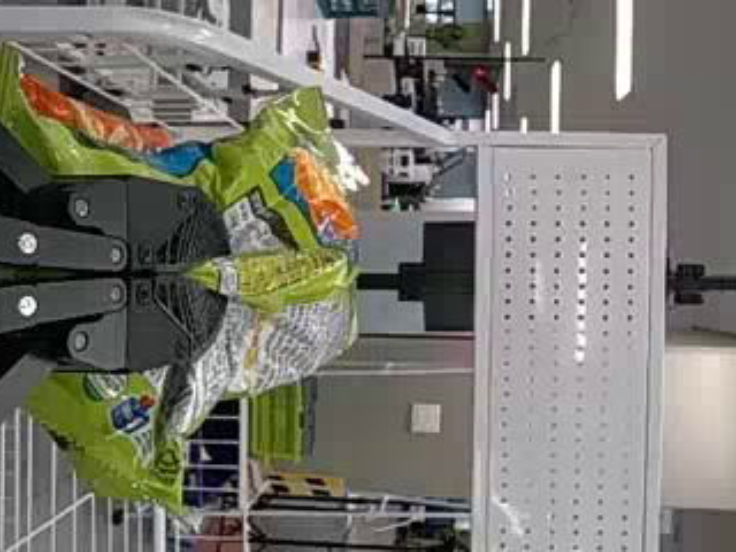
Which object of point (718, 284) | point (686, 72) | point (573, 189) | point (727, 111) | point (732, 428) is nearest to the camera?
point (573, 189)

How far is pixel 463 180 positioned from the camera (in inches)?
387.71

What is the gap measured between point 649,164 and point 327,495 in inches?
84.41

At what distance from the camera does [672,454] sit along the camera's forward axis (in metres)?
2.04

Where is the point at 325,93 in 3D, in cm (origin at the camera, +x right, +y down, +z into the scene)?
(-3.0, -13.2, 36.0)

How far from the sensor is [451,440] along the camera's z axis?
218.2cm

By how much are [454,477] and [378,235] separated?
3.691 feet

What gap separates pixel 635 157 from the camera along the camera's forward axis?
478 millimetres

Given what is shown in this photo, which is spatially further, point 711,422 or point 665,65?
point 665,65

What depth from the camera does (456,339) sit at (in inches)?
87.15

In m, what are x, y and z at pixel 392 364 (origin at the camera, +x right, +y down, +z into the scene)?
(0.104, 0.370, 2.086)

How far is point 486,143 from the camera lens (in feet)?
1.62

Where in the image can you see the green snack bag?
(295, 277)

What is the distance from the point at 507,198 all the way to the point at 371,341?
70.91 inches

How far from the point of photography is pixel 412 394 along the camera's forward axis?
2.21m

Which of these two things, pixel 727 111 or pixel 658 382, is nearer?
pixel 658 382

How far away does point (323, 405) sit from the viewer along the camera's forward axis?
88.99 inches

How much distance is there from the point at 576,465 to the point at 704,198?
9.027 feet
